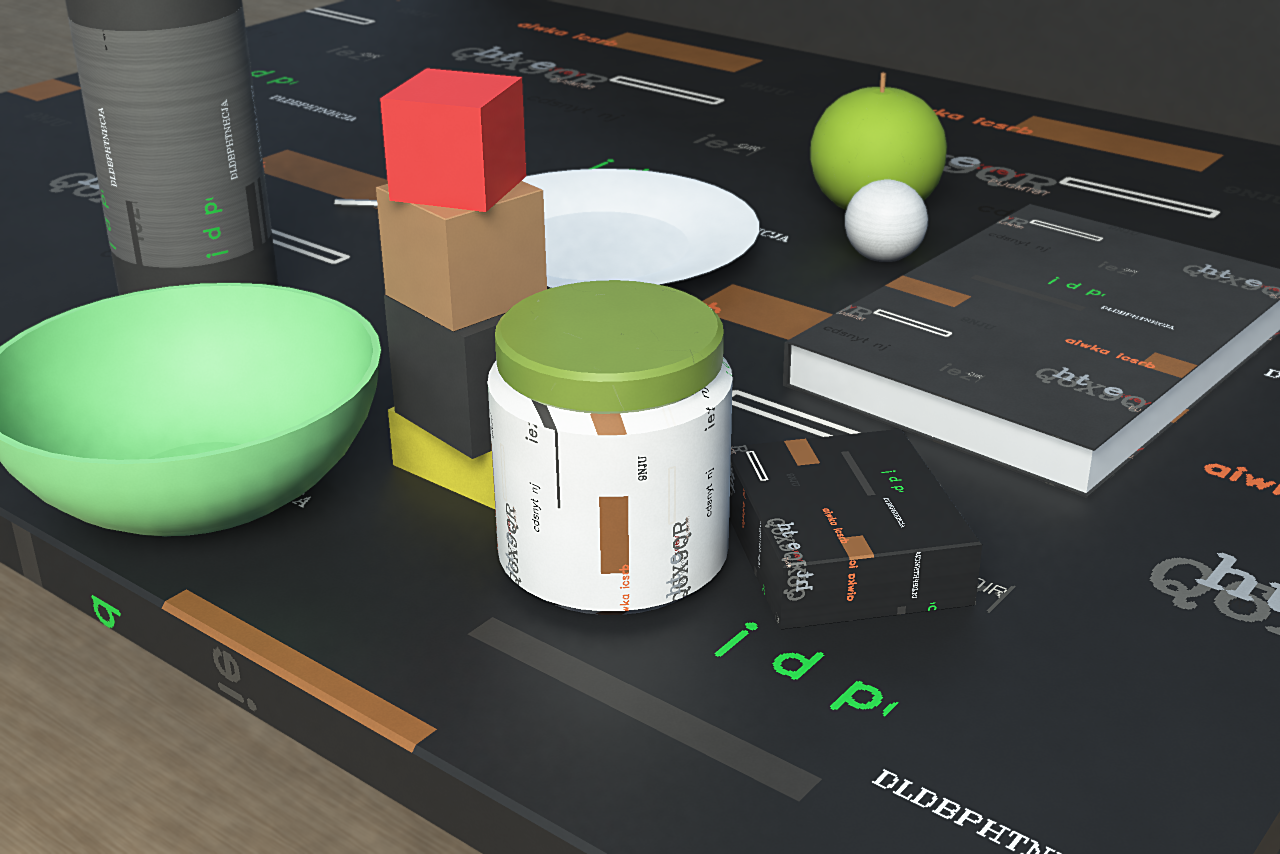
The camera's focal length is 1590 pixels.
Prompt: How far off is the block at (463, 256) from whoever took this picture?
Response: 57 cm

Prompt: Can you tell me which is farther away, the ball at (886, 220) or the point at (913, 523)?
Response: the ball at (886, 220)

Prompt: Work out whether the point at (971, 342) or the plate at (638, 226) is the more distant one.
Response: the plate at (638, 226)

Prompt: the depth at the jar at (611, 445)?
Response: 52 cm

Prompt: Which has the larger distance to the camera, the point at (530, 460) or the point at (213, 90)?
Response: the point at (213, 90)

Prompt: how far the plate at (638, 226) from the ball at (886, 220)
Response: 14 cm

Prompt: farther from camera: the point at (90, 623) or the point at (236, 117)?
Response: the point at (90, 623)

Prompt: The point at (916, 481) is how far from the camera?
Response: 59 cm

